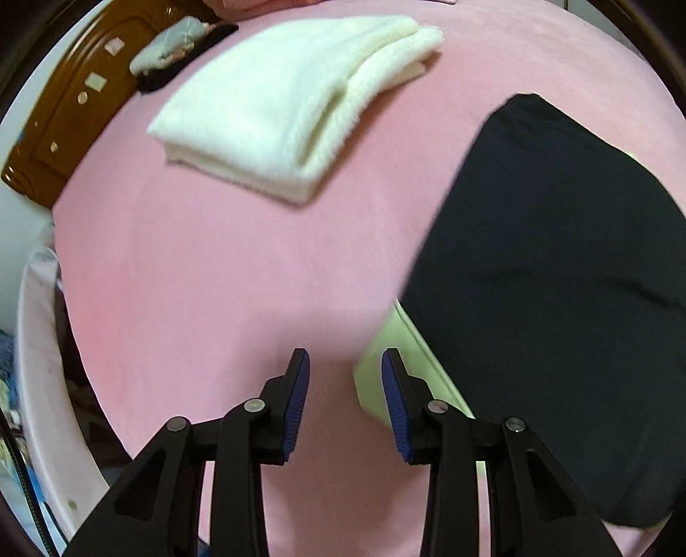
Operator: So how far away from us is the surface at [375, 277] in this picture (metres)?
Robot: About 0.163 m.
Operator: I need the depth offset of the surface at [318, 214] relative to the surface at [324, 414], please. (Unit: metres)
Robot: About 0.036 m.
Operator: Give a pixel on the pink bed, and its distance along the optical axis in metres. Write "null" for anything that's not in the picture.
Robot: [206, 278], 0.199 m
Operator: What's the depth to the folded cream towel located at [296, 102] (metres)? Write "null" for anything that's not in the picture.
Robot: About 0.174 m.
